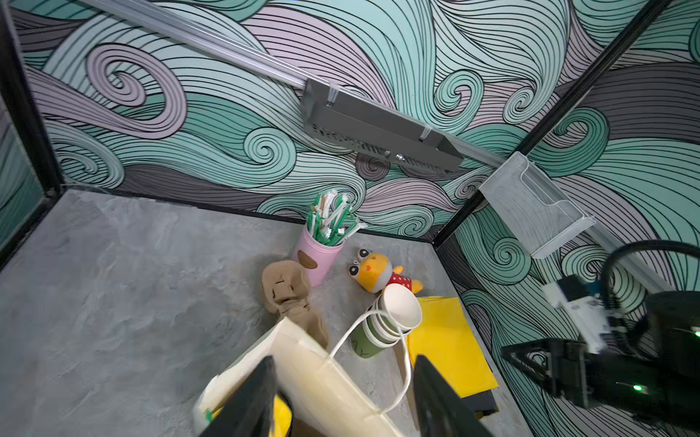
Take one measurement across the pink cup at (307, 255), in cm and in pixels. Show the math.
Actual size ≈ 9.8 cm
Opposite edges: (294, 249), (331, 266)
Size in pixels = √((331 - 294)² + (266 - 249)²) = 41 px
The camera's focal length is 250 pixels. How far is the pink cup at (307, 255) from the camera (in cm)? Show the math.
Depth = focal length · actual size / size in pixels = 250 · 9.8 / 41 = 59.8 cm
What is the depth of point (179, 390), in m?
0.411
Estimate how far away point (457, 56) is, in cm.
58.4
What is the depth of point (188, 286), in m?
0.527
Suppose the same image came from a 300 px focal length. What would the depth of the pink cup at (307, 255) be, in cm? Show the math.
Depth = focal length · actual size / size in pixels = 300 · 9.8 / 41 = 71.7 cm
